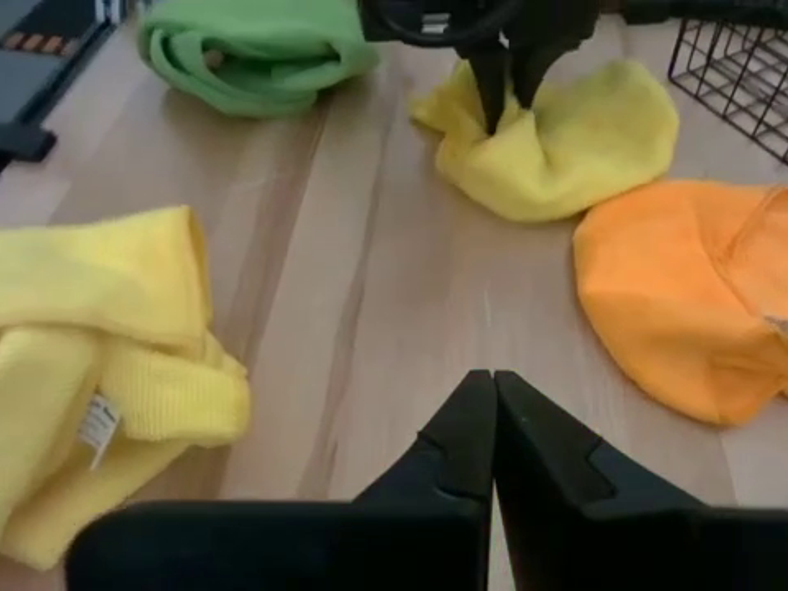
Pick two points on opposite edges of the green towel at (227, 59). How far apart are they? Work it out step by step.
Actual size ≈ 14.8 cm
Opposite edges: (143, 59), (376, 59)
Apparent size = 376 - 143 = 233 px
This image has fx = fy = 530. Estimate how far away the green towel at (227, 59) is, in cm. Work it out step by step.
Depth = focal length × actual size / apparent size = 530 × 14.8 / 233 = 33.7 cm
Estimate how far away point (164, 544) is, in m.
0.035
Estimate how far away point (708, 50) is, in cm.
45.2
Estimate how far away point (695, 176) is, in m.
0.368
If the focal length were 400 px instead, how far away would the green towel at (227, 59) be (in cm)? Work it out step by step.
Depth = focal length × actual size / apparent size = 400 × 14.8 / 233 = 25.4 cm
